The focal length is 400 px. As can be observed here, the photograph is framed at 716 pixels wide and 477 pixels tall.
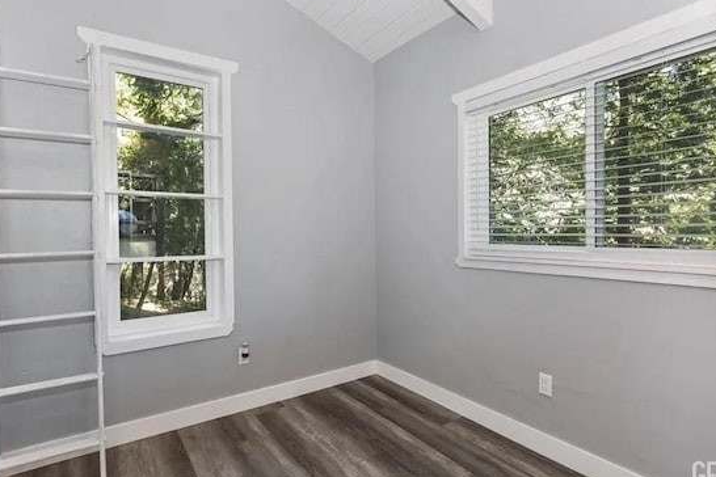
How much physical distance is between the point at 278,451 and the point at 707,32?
272cm

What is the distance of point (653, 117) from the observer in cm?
181

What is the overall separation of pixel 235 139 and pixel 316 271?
3.63ft

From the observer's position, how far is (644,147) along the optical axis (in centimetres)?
183

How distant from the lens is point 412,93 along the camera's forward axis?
296cm

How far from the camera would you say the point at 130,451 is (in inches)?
85.9

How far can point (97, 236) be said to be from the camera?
200cm

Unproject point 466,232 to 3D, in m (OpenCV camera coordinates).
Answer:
(0.69, -0.04, 2.61)

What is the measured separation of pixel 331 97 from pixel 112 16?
4.81ft

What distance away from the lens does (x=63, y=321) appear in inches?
82.0

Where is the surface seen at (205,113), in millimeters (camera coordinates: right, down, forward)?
(-1017, -831, 2638)

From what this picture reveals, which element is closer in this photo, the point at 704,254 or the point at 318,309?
the point at 704,254

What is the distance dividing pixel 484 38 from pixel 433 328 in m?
1.89

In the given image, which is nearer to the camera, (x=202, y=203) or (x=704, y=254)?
(x=704, y=254)

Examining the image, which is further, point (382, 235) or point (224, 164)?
point (382, 235)

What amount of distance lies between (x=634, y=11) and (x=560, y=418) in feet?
6.42

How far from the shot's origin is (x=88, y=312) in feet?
6.47

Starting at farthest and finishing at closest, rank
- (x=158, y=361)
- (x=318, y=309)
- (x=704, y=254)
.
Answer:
(x=318, y=309) → (x=158, y=361) → (x=704, y=254)

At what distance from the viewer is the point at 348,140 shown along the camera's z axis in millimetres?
3185

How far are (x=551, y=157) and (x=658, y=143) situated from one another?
51cm

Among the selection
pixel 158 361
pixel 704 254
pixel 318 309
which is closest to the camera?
pixel 704 254

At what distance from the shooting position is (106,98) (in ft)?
7.47

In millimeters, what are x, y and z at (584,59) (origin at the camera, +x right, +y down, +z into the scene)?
(1084, -860, 1959)
